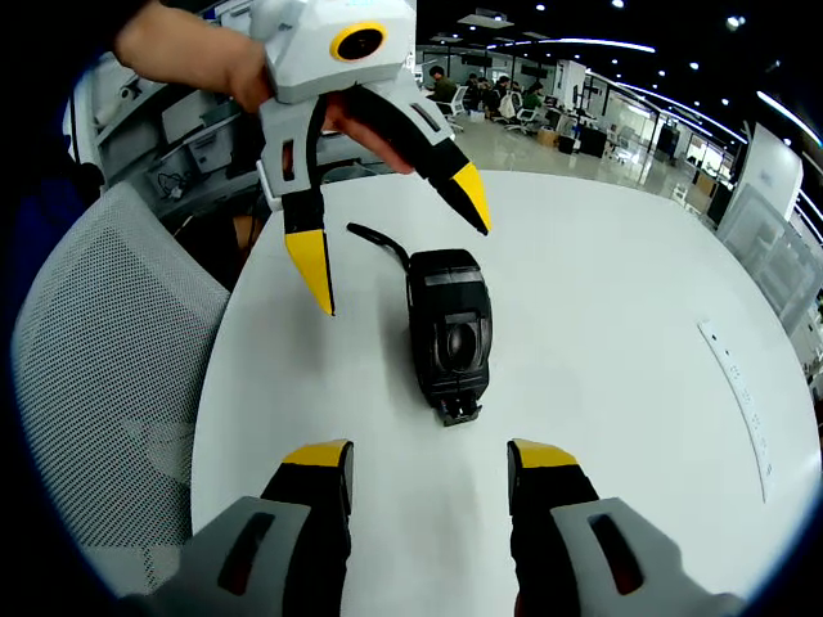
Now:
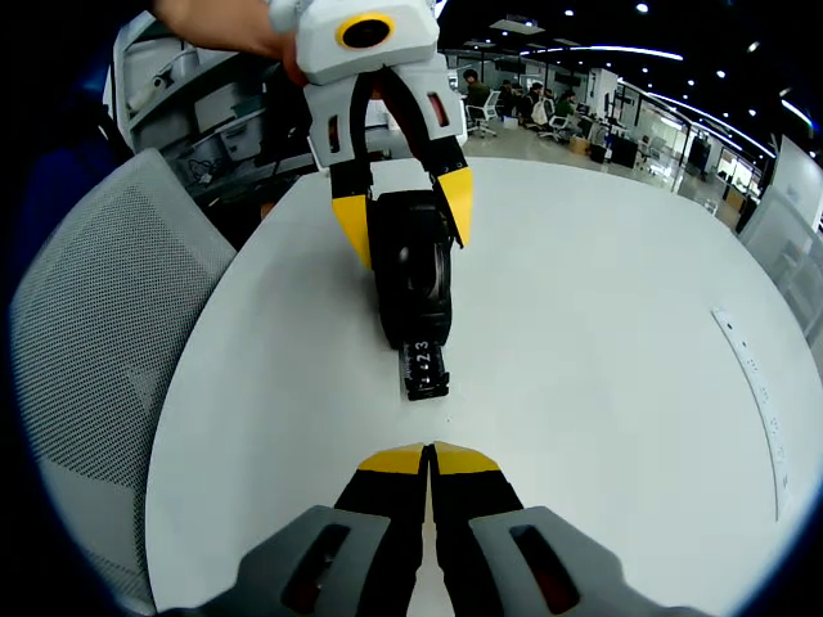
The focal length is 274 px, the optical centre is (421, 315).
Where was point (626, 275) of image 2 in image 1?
[621, 296]
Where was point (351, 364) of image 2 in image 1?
[388, 420]
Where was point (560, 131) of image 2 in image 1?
[527, 124]
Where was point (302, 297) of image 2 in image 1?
[317, 347]
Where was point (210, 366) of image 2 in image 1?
[230, 430]
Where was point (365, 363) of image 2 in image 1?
[402, 417]
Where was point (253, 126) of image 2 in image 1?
[223, 135]
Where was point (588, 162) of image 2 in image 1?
[557, 154]
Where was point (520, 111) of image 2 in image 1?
[486, 104]
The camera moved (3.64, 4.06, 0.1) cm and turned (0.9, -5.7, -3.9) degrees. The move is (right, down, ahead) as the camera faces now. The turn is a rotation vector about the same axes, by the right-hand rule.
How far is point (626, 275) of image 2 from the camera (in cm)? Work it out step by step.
Match in image 1: (621, 296)
Lens distortion: too large to triangulate
Estimated depth: about 22.9 cm
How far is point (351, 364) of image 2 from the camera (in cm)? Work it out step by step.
Match in image 1: (388, 420)
Lens distortion: small
With the camera's turn undone = (388, 420) rotated by (-0.9, 5.7, 3.9) degrees = (408, 423)
Parallax in y = 423 - 364 = 59 px
Pixels from centre = 423 - 315 = 108 px
Depth = (focal length * move down - pixels from centre * move ahead) / parallax = (274 * 4.06 - 108 * 0.1) / 59 = (1112.44 - 10.8) / 59 = 1101.64 / 59 = 18.7 cm
